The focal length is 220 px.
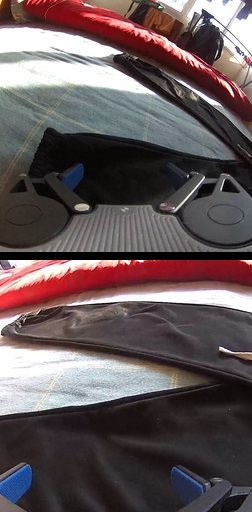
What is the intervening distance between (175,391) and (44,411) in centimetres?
15.3

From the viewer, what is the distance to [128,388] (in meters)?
0.26

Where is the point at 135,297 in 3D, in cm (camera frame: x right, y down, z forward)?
(2.8, -23.3, 53.8)

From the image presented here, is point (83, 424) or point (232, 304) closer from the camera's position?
point (83, 424)

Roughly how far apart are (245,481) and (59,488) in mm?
162

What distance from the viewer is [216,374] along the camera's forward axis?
239 millimetres

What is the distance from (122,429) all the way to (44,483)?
93 mm

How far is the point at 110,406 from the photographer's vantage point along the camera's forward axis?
0.24m

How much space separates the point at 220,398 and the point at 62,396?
0.626ft

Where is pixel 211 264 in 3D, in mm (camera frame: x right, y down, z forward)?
(275, -388, 570)

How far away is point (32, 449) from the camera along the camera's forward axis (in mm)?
208

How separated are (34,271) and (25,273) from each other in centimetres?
4.7

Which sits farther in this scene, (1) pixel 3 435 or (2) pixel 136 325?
(2) pixel 136 325

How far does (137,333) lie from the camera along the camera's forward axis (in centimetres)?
37.0

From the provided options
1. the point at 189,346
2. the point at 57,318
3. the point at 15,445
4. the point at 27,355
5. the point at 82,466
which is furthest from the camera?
the point at 57,318

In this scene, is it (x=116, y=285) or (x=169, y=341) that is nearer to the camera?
(x=169, y=341)

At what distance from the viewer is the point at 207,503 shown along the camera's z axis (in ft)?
0.22

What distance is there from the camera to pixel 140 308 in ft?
1.51

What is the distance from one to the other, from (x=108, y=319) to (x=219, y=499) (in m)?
0.42

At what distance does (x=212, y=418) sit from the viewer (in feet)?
0.67

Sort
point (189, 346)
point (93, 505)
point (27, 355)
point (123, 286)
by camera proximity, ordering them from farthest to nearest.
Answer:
point (123, 286) → point (27, 355) → point (189, 346) → point (93, 505)

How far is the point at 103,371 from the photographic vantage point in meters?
0.29

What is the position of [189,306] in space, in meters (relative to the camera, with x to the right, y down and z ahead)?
(0.137, -0.173, 0.433)
